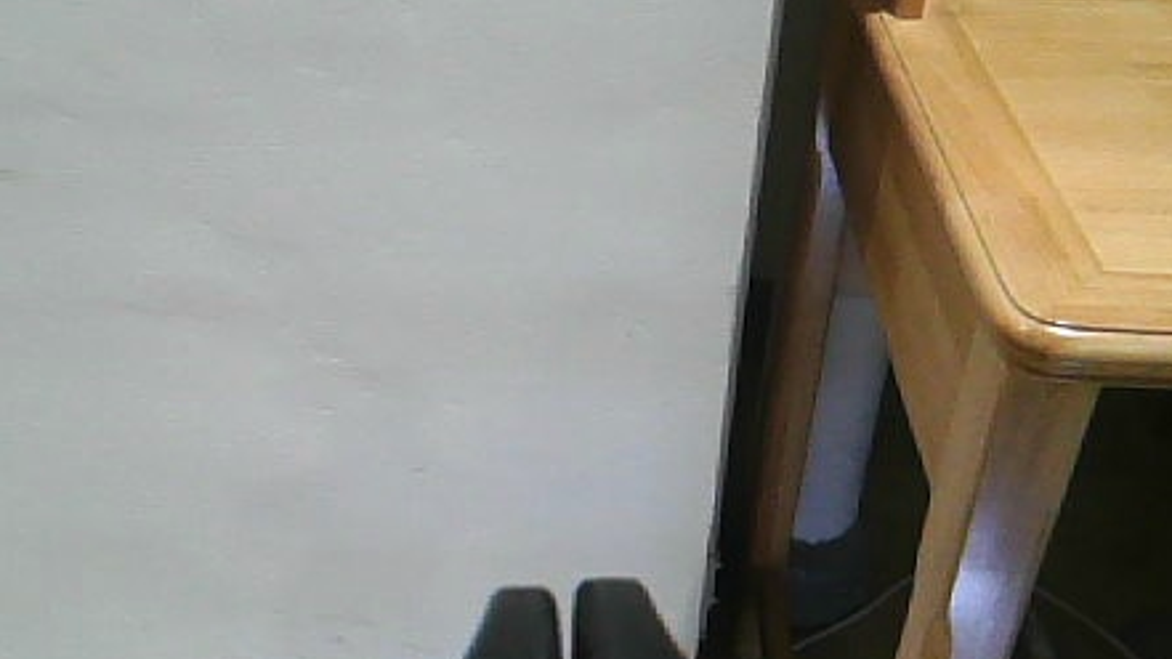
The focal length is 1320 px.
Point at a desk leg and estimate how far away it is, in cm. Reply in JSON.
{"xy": [1013, 434], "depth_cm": 53.4}
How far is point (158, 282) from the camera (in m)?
0.84
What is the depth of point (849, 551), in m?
1.35
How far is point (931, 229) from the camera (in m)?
0.60
